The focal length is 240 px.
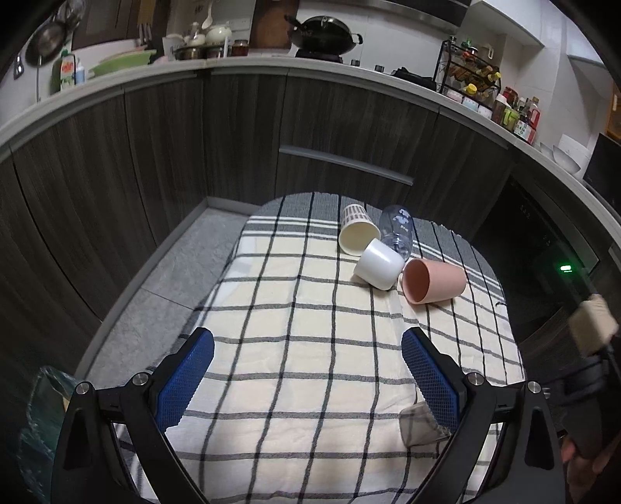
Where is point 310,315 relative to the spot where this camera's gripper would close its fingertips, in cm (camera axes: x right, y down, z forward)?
(0.4, 3.9, 20.3)

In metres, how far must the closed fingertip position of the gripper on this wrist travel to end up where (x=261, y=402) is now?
0.172

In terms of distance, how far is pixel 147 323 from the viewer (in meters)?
0.748

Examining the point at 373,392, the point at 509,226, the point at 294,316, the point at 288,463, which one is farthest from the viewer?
the point at 509,226

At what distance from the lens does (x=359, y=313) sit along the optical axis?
1.143 feet

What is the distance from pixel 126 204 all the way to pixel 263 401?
30.96 inches

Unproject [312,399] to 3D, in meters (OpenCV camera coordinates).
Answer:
(0.005, 0.162, 0.248)

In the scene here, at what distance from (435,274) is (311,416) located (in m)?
0.269

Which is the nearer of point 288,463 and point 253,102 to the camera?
point 288,463

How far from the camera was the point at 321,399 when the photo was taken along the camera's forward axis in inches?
9.84

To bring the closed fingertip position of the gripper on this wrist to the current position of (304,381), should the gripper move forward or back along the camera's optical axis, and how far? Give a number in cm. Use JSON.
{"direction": "forward", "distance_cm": 13.4}

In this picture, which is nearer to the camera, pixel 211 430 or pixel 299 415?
pixel 211 430

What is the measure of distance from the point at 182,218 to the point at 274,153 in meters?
0.542

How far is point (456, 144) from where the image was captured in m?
0.739

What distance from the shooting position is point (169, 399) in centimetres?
6.2

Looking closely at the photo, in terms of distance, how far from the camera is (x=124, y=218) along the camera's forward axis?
63.9 cm

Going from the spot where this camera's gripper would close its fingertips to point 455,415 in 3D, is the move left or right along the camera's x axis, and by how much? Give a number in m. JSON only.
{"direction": "right", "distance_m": 0.049}

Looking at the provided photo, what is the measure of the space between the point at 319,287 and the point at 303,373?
0.142 metres

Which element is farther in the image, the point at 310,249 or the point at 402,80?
the point at 402,80

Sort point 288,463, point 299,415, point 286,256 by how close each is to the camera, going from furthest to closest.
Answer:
point 286,256, point 299,415, point 288,463

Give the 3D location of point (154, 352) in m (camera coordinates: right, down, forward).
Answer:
(-0.552, 0.322, 0.681)

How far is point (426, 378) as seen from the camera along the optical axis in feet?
0.264

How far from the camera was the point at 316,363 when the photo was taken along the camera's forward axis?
284mm

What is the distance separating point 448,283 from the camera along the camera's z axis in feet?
1.122

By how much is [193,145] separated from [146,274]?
2.012ft

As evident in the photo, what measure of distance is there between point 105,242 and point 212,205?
73.5cm

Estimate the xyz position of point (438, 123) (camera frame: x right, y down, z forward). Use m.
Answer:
(0.510, -0.543, 0.710)
